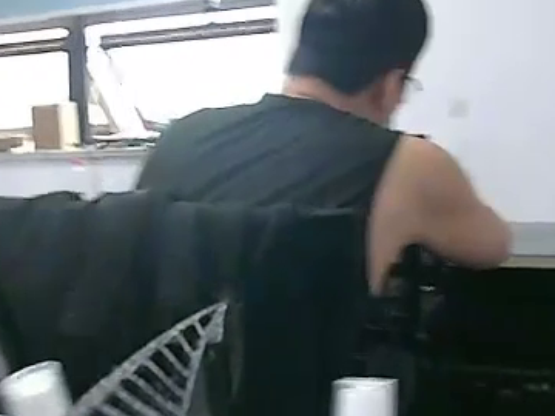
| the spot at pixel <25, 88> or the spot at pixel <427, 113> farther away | The spot at pixel <25, 88>. |
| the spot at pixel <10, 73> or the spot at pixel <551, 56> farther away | The spot at pixel <10, 73>. |
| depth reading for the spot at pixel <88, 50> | 8.8 ft. |
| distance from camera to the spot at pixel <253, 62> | 7.9 ft. |
